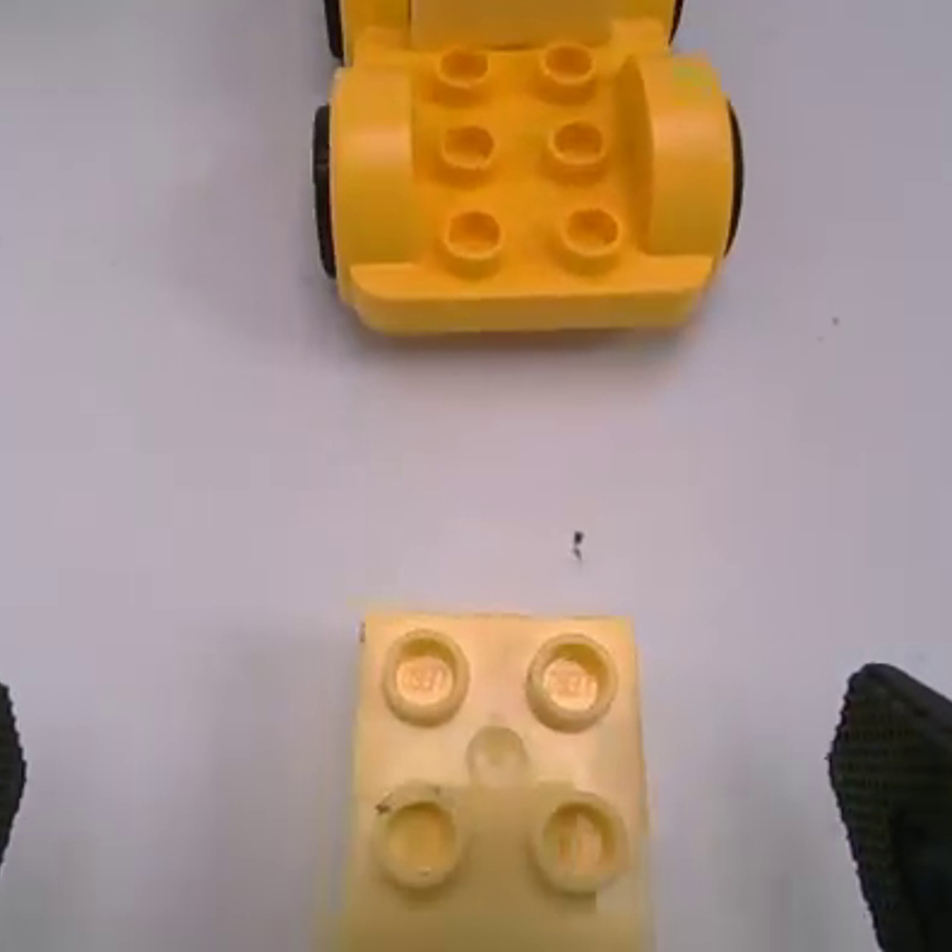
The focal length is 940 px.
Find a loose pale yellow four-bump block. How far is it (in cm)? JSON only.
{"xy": [498, 820], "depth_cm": 9.9}
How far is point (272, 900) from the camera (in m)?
0.113
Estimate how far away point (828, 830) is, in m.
0.116
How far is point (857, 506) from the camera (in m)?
0.135
